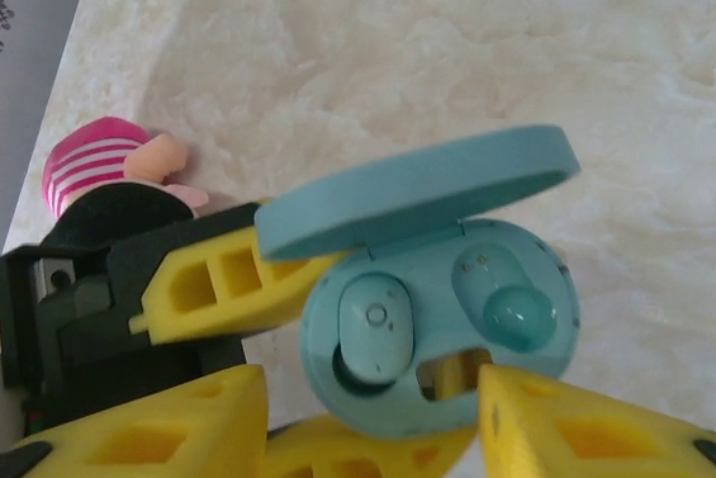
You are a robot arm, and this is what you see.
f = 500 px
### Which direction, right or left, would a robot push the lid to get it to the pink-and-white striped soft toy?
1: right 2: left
2

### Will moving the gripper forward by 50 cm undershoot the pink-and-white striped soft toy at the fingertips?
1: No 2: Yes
1

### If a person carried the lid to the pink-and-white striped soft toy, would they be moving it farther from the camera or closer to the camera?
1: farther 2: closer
1

